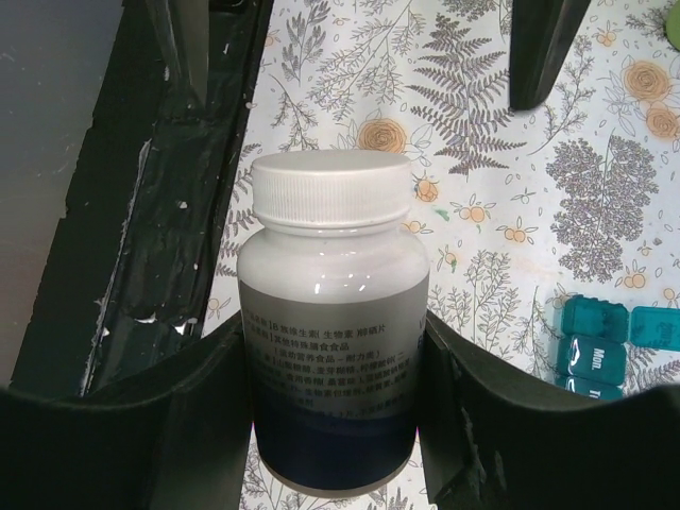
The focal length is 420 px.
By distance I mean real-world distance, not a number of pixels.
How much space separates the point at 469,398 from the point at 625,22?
44.2 centimetres

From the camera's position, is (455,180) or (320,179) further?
(455,180)

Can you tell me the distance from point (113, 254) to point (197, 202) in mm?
75

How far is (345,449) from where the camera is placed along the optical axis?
103mm

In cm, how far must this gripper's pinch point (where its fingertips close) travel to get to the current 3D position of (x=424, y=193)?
21.0

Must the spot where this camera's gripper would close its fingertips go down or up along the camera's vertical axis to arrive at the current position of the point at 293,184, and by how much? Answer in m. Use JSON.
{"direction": "up", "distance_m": 0.035}

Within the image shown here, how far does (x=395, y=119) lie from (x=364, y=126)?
0.088 feet

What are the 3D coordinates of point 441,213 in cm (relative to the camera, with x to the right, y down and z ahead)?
(8.0, -3.7, 33.0)

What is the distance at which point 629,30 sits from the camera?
36.9 centimetres

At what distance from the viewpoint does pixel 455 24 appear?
37.0 cm

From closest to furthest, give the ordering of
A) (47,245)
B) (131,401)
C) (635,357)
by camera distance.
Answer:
(131,401), (635,357), (47,245)

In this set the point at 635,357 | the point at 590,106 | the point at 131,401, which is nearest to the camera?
the point at 131,401

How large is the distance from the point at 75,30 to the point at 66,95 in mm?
66

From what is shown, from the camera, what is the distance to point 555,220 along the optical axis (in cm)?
32.9

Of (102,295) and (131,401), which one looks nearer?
(131,401)

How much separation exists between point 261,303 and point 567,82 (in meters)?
0.375

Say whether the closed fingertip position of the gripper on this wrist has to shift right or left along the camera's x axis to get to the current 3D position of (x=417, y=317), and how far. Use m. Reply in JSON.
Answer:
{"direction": "right", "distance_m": 0.020}

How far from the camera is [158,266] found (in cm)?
32.4

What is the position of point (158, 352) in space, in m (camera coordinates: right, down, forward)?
(-0.135, 0.069, 0.309)

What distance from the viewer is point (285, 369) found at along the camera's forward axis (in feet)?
0.324

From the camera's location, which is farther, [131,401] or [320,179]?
[320,179]

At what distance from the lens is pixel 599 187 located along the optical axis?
335 millimetres

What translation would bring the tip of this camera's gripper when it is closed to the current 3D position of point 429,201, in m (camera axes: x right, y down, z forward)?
(0.072, -0.066, 0.183)

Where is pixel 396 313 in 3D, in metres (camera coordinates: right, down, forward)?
(0.013, 0.012, 0.096)

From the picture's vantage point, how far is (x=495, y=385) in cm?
7.8

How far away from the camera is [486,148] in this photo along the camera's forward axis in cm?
34.3

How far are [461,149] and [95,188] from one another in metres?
0.301
